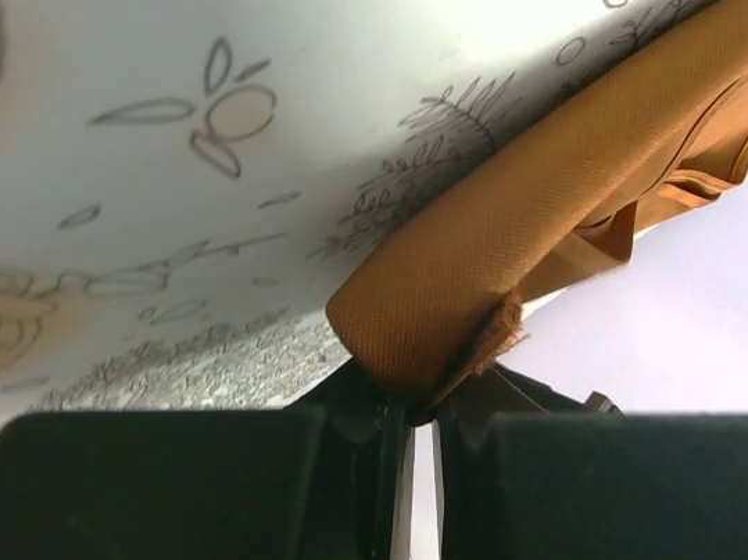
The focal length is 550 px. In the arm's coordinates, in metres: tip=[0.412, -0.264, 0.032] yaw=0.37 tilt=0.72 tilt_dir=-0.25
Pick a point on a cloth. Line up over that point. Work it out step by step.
Cloth: at (662, 133)
Going straight down, the gripper lands at: (402, 285)
Gap right in the image ≈ 0.044 m
Gap up in the image ≈ 0.067 m
Image right, in the arm's axes = (cos(yaw), sin(yaw)) = (cos(0.37), sin(0.37)) = (0.932, 0.362)
Image up, in the arm's axes = (-sin(yaw), cos(yaw)) = (-0.362, 0.932)
Move = gap right * image right + gap up * image up = 0.044 * (0.932, 0.362) + 0.067 * (-0.362, 0.932) = (0.017, 0.078) m
Target = tip + move = (0.412, -0.264) + (0.017, 0.078) = (0.429, -0.186) m
Length of the move = sqrt(0.017^2 + 0.078^2) = 0.080 m
Lined up already (within 0.02 m)? 0.080 >= 0.02, so no
